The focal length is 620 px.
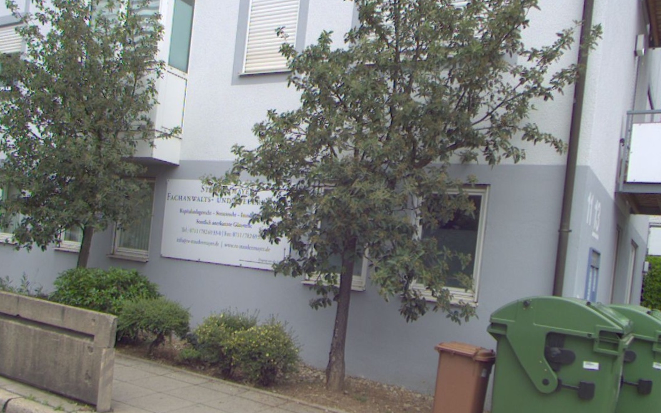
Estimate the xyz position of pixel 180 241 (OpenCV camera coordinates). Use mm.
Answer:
(-2364, 537, 9650)

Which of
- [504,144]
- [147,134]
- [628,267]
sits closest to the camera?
[504,144]

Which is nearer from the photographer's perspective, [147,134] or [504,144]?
[504,144]

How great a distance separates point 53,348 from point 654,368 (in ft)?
18.1

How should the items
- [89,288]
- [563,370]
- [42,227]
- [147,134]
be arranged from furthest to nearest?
[42,227] → [147,134] → [89,288] → [563,370]

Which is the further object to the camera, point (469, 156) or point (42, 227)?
point (42, 227)

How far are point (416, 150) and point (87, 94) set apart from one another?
4822 mm

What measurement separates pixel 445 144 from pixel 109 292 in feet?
14.6

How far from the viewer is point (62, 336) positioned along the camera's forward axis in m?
5.37

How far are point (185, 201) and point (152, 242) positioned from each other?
95 cm

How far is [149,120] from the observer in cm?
923

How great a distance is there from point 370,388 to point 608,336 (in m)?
3.21

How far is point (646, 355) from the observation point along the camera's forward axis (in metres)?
5.70

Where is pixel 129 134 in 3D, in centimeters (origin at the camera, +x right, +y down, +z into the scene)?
(-272, -93, 843)

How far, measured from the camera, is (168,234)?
985 centimetres

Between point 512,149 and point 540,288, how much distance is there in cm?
169

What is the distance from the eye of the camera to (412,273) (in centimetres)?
614

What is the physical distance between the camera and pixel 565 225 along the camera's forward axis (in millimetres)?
6684

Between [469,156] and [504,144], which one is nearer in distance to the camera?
[504,144]

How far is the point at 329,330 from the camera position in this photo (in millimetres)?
8120

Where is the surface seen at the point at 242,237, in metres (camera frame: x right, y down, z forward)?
(-1.30, 0.44, 9.08)

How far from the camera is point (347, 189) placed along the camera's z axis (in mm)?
6861

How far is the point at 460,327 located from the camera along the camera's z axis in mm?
7260
